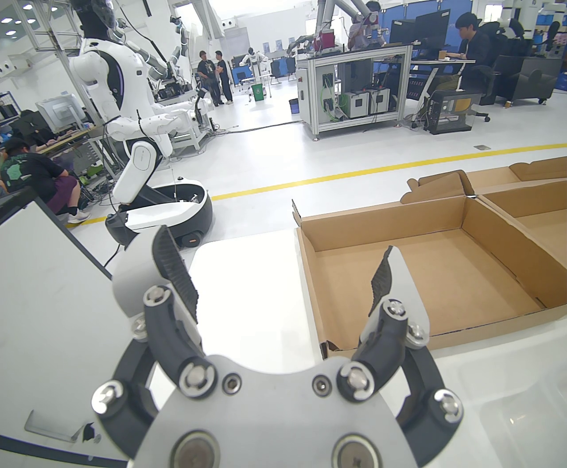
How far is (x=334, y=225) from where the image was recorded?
39.7cm

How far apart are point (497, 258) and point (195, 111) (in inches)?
49.21

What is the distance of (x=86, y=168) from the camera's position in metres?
3.215

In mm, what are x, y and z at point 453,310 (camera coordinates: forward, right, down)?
(281, 246, 101)

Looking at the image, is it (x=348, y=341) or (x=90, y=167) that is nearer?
(x=348, y=341)

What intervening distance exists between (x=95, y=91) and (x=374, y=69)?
379.9 cm

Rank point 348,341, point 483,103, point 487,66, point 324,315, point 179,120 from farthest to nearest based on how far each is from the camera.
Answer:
point 483,103, point 487,66, point 179,120, point 348,341, point 324,315

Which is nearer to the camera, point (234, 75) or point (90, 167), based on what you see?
point (90, 167)

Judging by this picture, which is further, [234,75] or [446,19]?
[234,75]

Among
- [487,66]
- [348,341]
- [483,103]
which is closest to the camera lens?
[348,341]

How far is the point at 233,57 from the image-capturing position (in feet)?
17.545

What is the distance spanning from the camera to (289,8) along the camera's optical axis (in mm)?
4327

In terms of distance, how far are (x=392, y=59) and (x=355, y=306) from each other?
3540 millimetres

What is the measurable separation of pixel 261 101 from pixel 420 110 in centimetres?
412.2

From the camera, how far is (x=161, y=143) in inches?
51.08

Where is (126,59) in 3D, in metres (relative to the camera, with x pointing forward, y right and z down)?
(1.015, -0.778, -0.920)

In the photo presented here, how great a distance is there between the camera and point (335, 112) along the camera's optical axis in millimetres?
2841

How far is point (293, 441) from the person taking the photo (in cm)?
4.9

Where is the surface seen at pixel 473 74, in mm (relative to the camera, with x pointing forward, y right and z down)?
(2315, 2405, -1979)

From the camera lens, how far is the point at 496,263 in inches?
12.56

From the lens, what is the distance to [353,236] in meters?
0.402

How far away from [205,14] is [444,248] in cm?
674.5

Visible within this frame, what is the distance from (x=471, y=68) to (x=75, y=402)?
409.6cm
